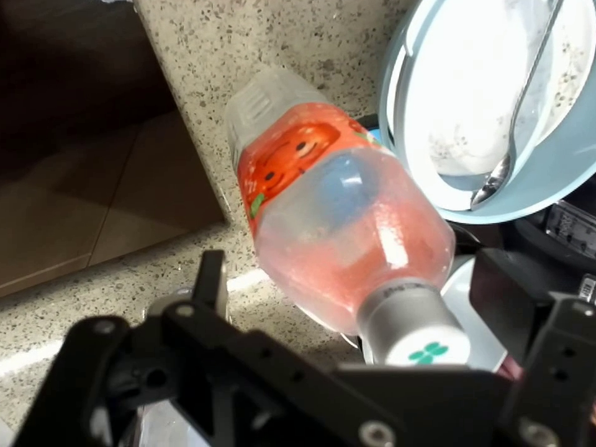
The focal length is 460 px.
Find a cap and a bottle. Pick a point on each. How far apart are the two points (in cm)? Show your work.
Cap: pixel (411, 333), depth ≈ 14.3 cm
Bottle: pixel (354, 238), depth ≈ 17.4 cm
Gap across the image ≈ 3.1 cm
Depth gap = 17.4 - 14.3 = 3.1 cm
Distance = √(gap across the image² + depth gap²) = √(3.1² + 3.1²) = 4.4 cm
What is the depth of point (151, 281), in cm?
47.4
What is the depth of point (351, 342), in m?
0.51
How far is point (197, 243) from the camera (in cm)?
47.1
